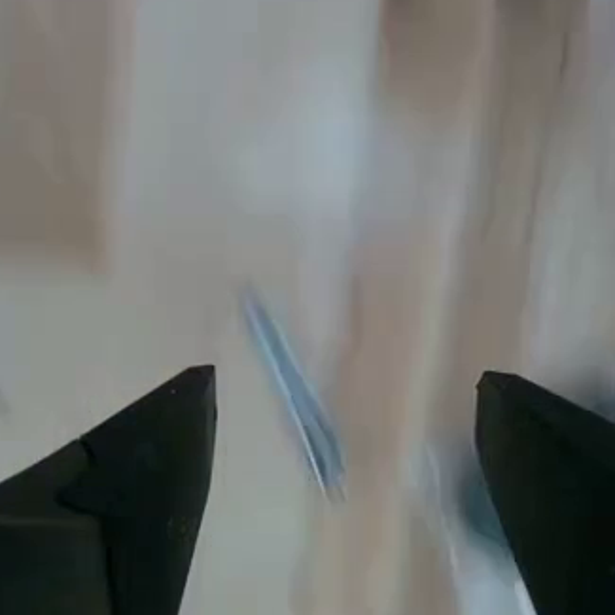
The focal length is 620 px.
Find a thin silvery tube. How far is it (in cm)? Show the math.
Position in the image: (292, 392)
Endpoints: (251, 288), (341, 495)
Size in the image = sqrt((341 - 251)^2 + (495 - 288)^2) = 226 px
Physical size ≈ 9.6 cm
Distance from the camera = focal length * physical size / size in the image = 620 * 9.6 / 226 = 26.3 cm
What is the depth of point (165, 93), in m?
0.23
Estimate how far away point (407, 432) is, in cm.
26.0
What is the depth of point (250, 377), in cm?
24.5
